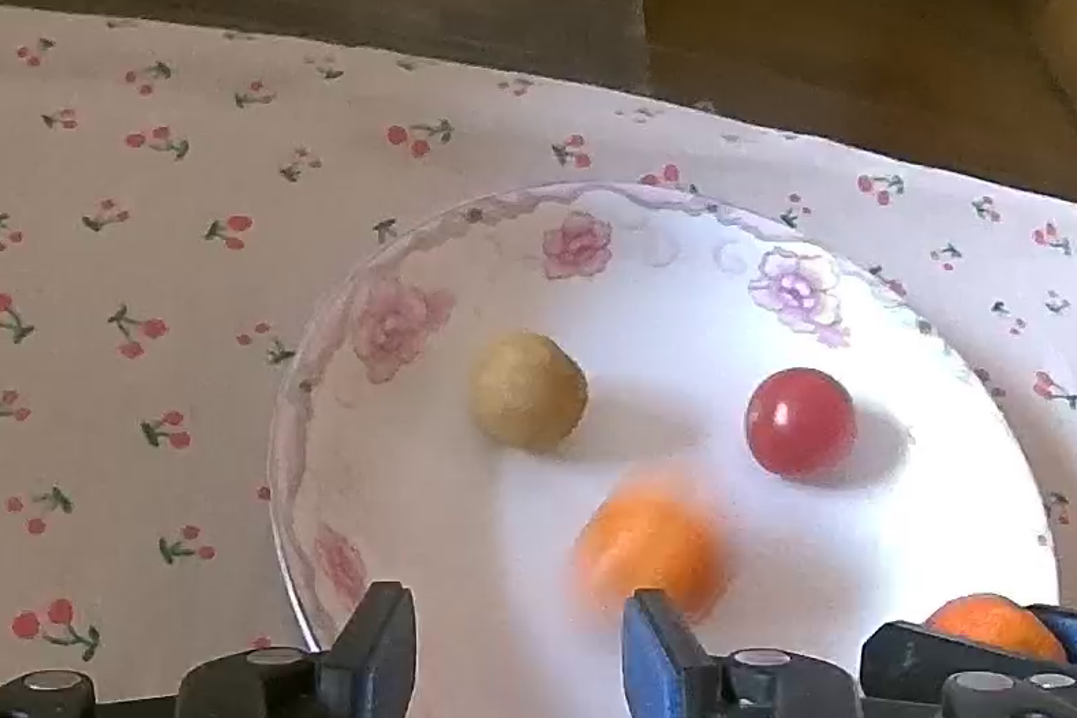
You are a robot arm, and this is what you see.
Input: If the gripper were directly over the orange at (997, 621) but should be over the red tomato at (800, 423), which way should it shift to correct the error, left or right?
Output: left
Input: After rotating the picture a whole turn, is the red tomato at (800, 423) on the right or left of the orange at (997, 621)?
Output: left
